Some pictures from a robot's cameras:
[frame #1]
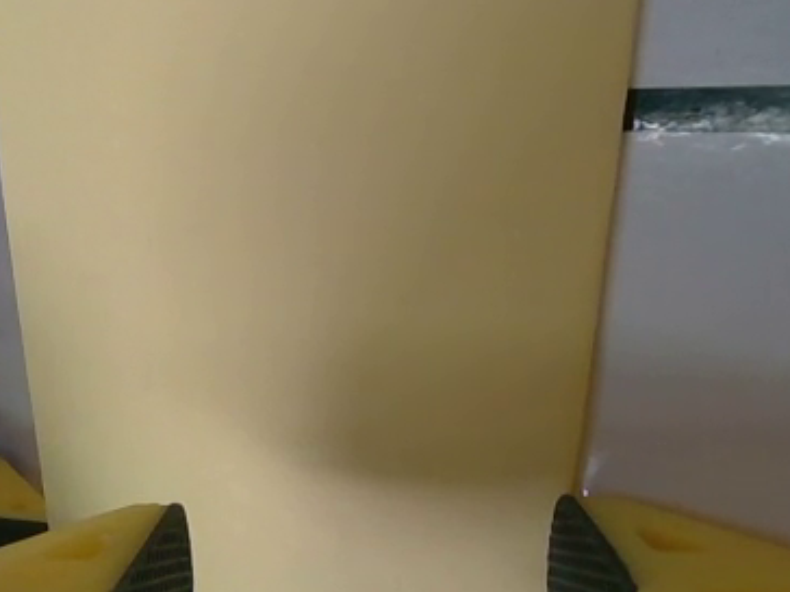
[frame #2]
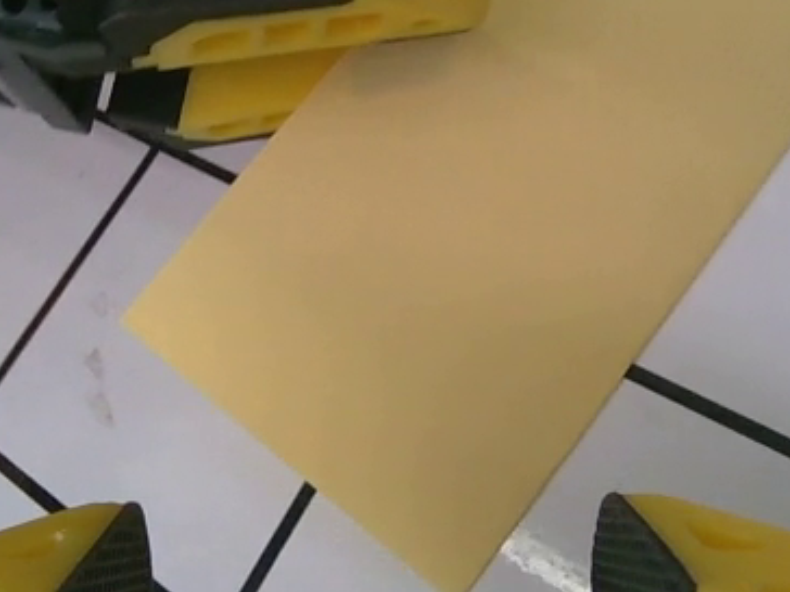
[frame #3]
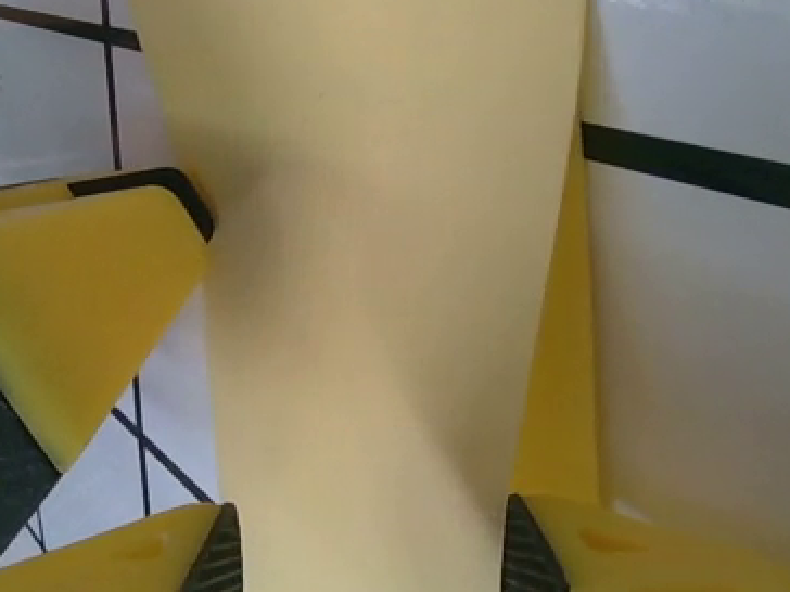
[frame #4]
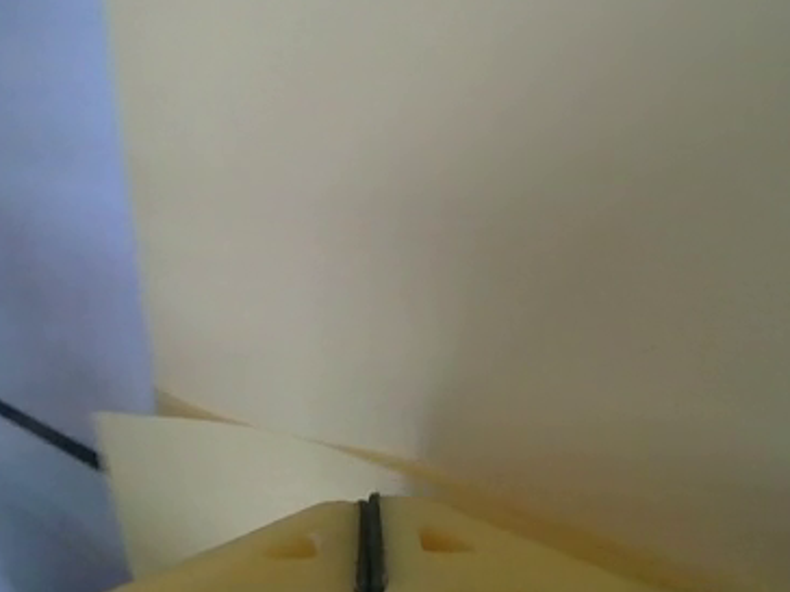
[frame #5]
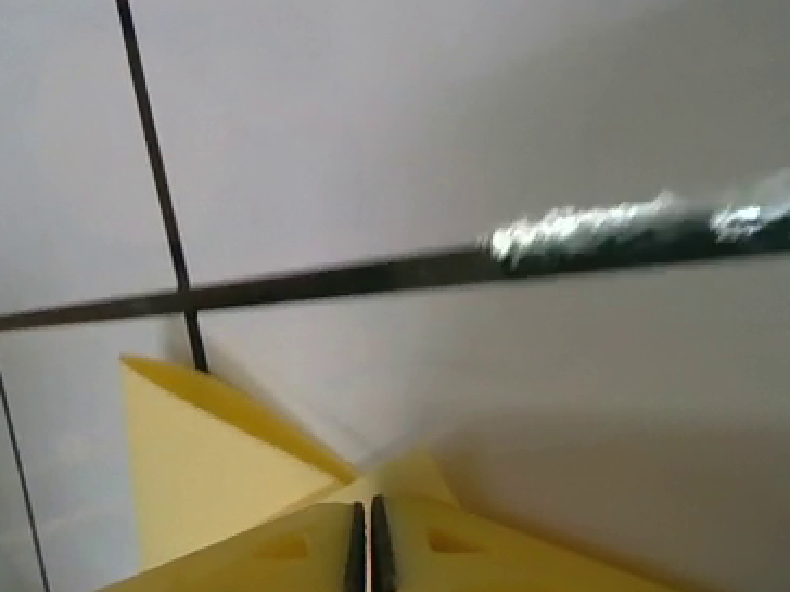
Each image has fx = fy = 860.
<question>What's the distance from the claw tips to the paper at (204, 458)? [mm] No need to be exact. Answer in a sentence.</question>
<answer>The paper at (204, 458) sits 39 mm from the gripper's fingertips.</answer>
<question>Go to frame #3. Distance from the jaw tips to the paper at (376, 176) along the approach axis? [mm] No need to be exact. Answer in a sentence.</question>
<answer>In the gripper's forward direction, the gap from the tips to the paper at (376, 176) measures 44 mm.</answer>
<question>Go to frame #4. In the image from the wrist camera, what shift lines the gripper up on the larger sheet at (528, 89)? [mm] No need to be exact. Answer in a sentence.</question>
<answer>The gripper is lined up with the larger sheet at (528, 89) once it moves 16 mm to the right and 46 mm up.</answer>
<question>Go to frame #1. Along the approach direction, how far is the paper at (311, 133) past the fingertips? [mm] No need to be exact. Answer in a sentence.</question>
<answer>The fingertips would draw level with the paper at (311, 133) after a forward move of 26 mm.</answer>
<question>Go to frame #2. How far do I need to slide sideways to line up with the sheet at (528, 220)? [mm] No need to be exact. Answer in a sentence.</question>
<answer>The left-right offset of the sheet at (528, 220) with respect to the end effector is 37 mm to the right.</answer>
